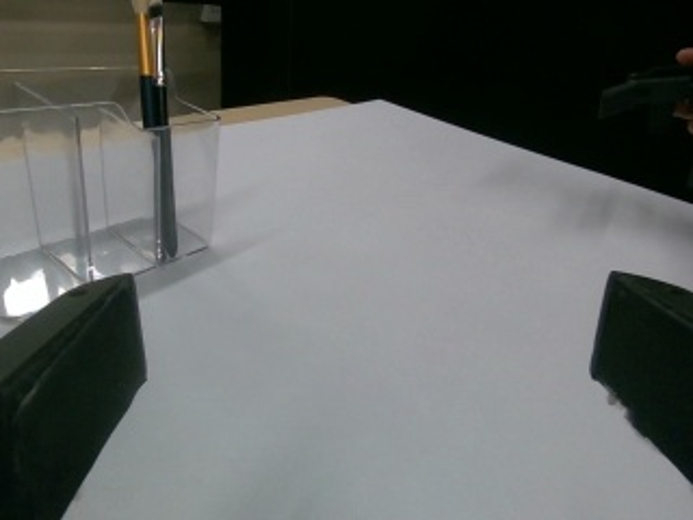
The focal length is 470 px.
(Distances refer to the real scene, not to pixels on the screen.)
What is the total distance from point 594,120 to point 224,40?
104.7 cm

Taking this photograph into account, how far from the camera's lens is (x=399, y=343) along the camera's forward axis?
0.862 ft

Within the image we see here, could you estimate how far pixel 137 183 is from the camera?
23.4cm

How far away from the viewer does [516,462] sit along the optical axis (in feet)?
0.69

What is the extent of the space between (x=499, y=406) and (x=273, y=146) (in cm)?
35.5

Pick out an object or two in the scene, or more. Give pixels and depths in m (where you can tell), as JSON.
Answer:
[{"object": "brush", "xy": [161, 122]}, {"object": "organiser", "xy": [68, 185], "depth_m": 0.205}]

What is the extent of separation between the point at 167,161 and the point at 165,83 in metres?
0.06

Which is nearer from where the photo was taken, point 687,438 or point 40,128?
point 687,438

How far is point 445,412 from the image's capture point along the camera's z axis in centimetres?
22.6

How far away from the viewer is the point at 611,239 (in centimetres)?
45.3

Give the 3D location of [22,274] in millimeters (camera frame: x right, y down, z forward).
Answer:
(-149, 7, 206)

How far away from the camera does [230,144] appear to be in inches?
18.64

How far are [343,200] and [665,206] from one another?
0.41 m

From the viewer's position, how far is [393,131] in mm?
623

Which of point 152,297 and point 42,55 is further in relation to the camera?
point 42,55

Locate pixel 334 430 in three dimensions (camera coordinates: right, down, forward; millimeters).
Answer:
(-5, 74, 204)

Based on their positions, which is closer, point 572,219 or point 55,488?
point 55,488

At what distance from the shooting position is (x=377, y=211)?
0.40 meters
